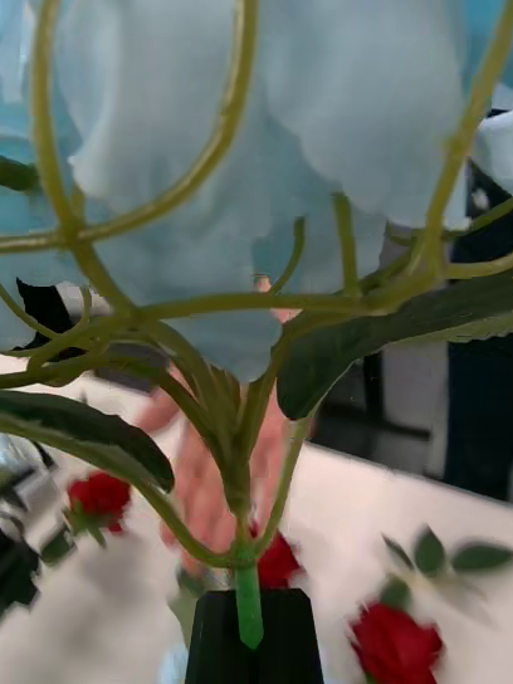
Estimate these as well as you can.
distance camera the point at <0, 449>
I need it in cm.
Depth: 69.2 cm.
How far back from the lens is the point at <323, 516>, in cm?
Roughly 58.7 cm from the viewpoint.
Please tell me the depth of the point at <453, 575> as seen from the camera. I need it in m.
The point at <453, 575> sits about 0.502 m away.
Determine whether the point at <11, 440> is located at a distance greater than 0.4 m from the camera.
yes
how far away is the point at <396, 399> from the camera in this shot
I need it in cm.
It's 169.3 cm away.
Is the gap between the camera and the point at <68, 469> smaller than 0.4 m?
no
